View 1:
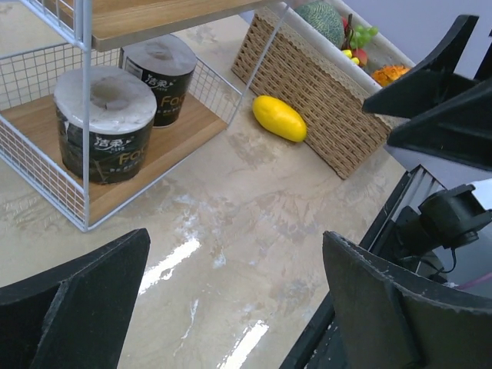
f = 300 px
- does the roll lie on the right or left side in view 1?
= left
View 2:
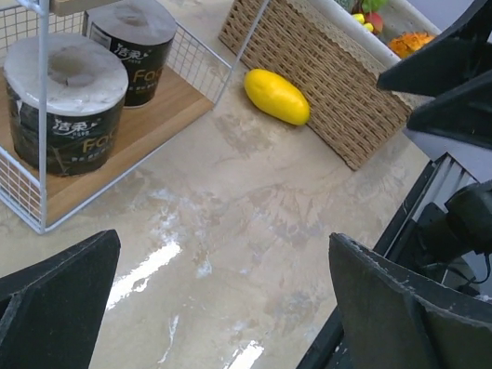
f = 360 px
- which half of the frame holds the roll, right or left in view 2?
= left
